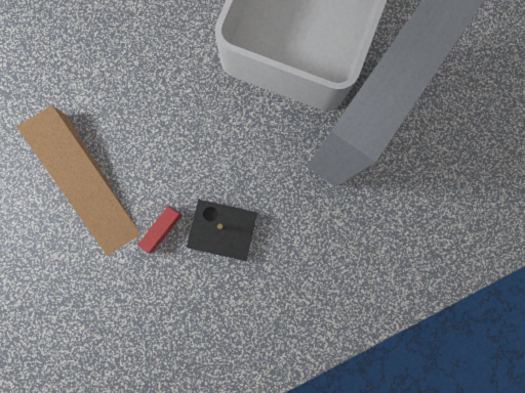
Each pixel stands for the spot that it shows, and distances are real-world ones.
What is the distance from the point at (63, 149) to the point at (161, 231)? 14.5 cm
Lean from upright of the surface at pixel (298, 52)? 90 degrees
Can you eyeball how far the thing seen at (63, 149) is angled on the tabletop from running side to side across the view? 57 degrees
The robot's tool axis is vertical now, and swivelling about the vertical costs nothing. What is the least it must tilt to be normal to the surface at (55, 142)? 10 degrees
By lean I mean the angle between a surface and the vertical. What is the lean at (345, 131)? 90 degrees
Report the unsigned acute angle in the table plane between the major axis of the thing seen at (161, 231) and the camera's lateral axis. 53 degrees
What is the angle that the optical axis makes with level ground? 83 degrees
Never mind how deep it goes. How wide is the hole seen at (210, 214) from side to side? 1.7 cm
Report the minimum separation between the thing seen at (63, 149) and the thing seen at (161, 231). 0.9 cm
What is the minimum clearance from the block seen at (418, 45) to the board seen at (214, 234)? 8.0 cm
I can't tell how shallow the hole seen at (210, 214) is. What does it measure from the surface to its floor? 0.9 cm
